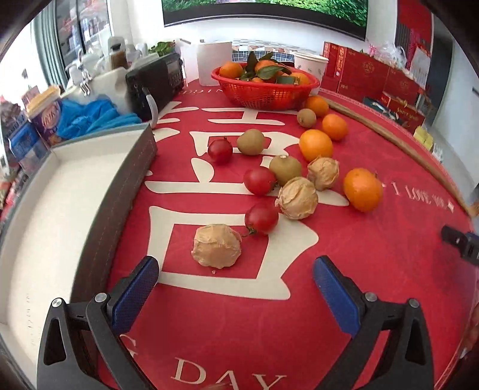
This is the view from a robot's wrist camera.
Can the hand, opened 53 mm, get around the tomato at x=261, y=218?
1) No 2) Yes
2
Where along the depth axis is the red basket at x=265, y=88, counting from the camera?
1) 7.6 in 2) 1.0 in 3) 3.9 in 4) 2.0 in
1
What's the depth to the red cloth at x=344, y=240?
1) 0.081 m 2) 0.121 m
2
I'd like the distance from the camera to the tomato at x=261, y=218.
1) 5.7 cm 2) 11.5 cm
2
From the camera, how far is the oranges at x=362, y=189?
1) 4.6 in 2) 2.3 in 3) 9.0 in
1
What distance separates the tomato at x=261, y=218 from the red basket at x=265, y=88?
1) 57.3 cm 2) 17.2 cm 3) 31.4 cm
2
